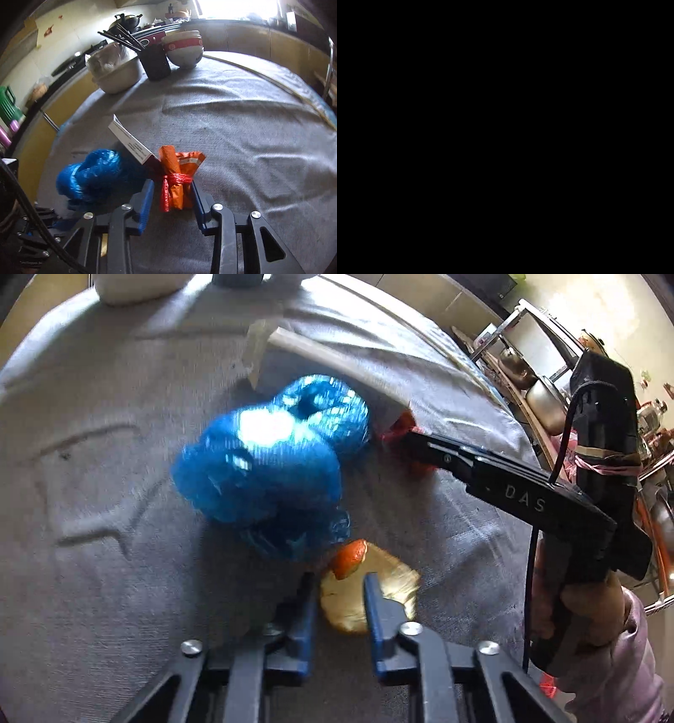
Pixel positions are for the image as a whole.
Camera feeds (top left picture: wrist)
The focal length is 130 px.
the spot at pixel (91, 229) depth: 53 mm
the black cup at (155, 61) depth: 295 mm
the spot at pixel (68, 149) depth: 265 mm
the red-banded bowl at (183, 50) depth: 267 mm
